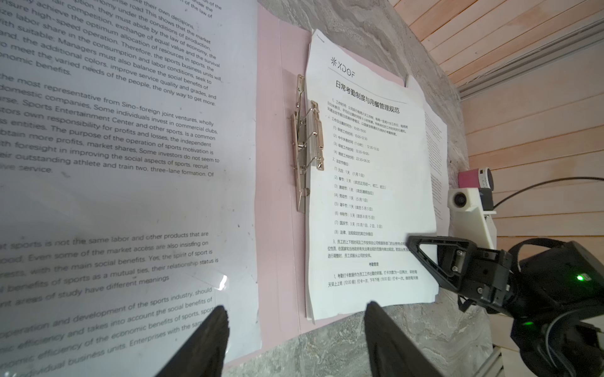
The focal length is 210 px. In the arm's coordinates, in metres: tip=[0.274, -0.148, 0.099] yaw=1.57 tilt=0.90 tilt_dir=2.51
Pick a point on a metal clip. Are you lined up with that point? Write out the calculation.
Metal clip: pixel (303, 127)
Going straight down, the gripper lands at: (225, 287)
Error right in the image: about 0.068 m
Error up in the image: about 0.140 m
Image right, in the arm's axes = (cos(yaw), sin(yaw)) = (cos(1.57), sin(1.57)) = (0.001, 1.000)
Image up, in the arm's axes = (-sin(yaw), cos(yaw)) = (-1.000, 0.001)
Move = error right * image right + error up * image up = 0.068 * (0.001, 1.000) + 0.140 * (-1.000, 0.001) = (-0.140, 0.068) m
New position = tip + move = (0.274, -0.148) + (-0.140, 0.068) = (0.134, -0.080) m
Length of the move = sqrt((-0.140)^2 + 0.068^2) = 0.156 m
Lined up (within 0.02 m)? 0.156 >= 0.02, so no
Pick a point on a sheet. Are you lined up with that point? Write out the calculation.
Sheet: pixel (129, 80)
Going straight down, the gripper lands at: (225, 287)
Error right in the image: about -0.075 m
Error up in the image: about 0.131 m
Image right, in the arm's axes = (cos(yaw), sin(yaw)) = (cos(1.57), sin(1.57)) = (0.001, 1.000)
Image up, in the arm's axes = (-sin(yaw), cos(yaw)) = (-1.000, 0.001)
Move = error right * image right + error up * image up = -0.075 * (0.001, 1.000) + 0.131 * (-1.000, 0.001) = (-0.131, -0.075) m
New position = tip + move = (0.274, -0.148) + (-0.131, -0.075) = (0.143, -0.223) m
Length of the move = sqrt((-0.131)^2 + (-0.075)^2) = 0.151 m
Lined up (within 0.02 m)? 0.151 >= 0.02, so no
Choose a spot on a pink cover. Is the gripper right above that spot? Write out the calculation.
Pink cover: pixel (284, 41)
Going straight down, the gripper lands at: (225, 287)
Error right in the image: about 0.047 m
Error up in the image: about 0.234 m
Image right, in the arm's axes = (cos(yaw), sin(yaw)) = (cos(1.57), sin(1.57)) = (0.001, 1.000)
Image up, in the arm's axes = (-sin(yaw), cos(yaw)) = (-1.000, 0.001)
Move = error right * image right + error up * image up = 0.047 * (0.001, 1.000) + 0.234 * (-1.000, 0.001) = (-0.234, 0.047) m
New position = tip + move = (0.274, -0.148) + (-0.234, 0.047) = (0.040, -0.101) m
Length of the move = sqrt((-0.234)^2 + 0.047^2) = 0.239 m
Lined up (within 0.02 m)? 0.239 >= 0.02, so no
